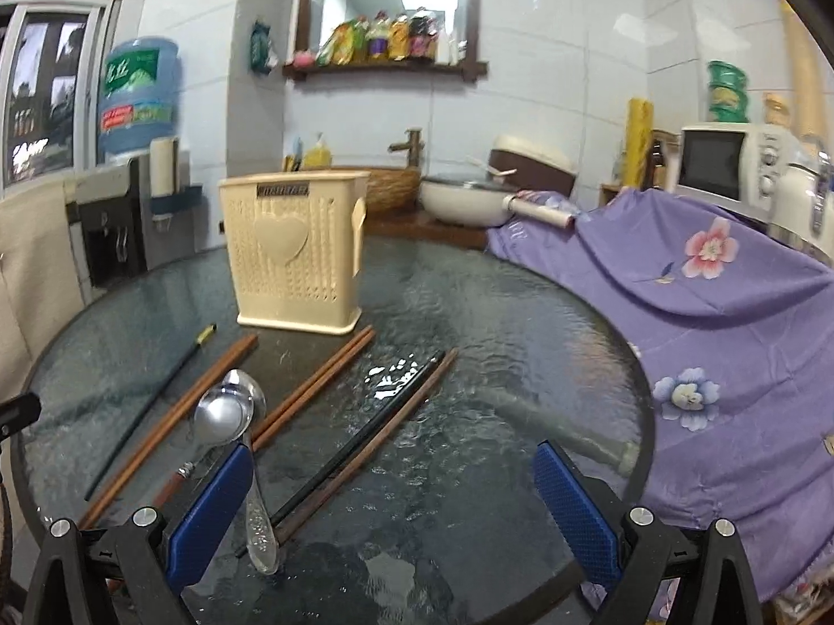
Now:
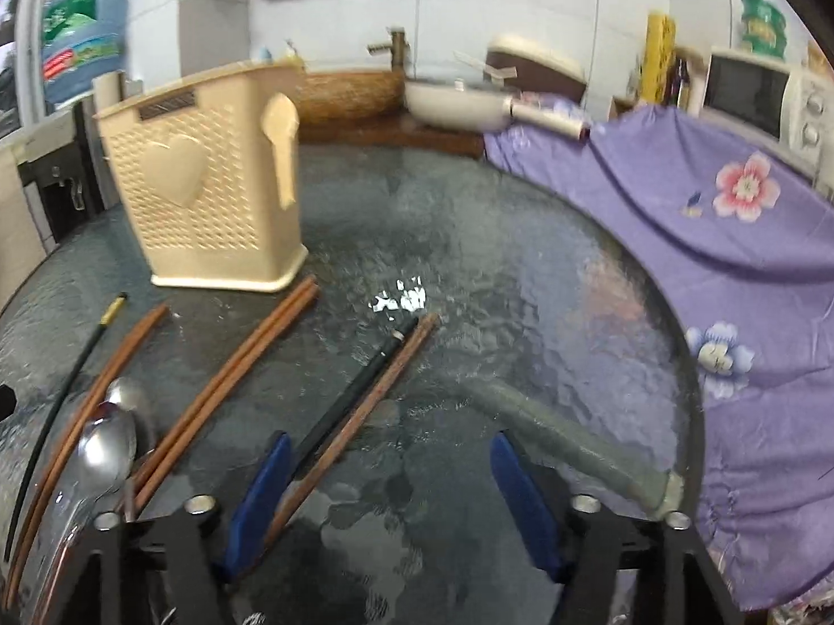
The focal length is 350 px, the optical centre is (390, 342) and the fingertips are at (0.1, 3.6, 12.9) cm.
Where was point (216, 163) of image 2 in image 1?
[315, 237]
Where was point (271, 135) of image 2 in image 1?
[355, 225]
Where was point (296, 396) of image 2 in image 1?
[359, 401]
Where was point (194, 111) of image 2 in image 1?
[304, 198]
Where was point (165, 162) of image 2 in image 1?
[274, 230]
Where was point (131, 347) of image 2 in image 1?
[231, 359]
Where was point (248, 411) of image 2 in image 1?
[327, 405]
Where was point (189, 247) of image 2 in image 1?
[279, 296]
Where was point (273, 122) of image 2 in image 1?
[356, 216]
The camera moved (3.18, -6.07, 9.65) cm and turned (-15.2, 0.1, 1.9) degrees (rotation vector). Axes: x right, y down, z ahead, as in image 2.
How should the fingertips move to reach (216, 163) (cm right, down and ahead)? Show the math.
Match in image 1: (315, 237)
Lens distortion: too large to triangulate
Depth ≈ 17.3 cm
Right of the camera ≈ -10.6 cm
Down from the camera ≈ -10.9 cm
Offset = (right, down, depth) − fingertips = (-10.6, -10.9, 17.3) − (0.1, 3.6, 12.9) = (-10.7, -14.5, 4.4) cm
Between the fingers? no
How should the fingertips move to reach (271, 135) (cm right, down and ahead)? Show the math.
Match in image 1: (355, 225)
Lens distortion: too large to triangulate
Depth ≈ 17.4 cm
Right of the camera ≈ -7.1 cm
Down from the camera ≈ -12.4 cm
Offset = (right, down, depth) − fingertips = (-7.1, -12.4, 17.4) − (0.1, 3.6, 12.9) = (-7.2, -16.0, 4.5) cm
Between the fingers? no
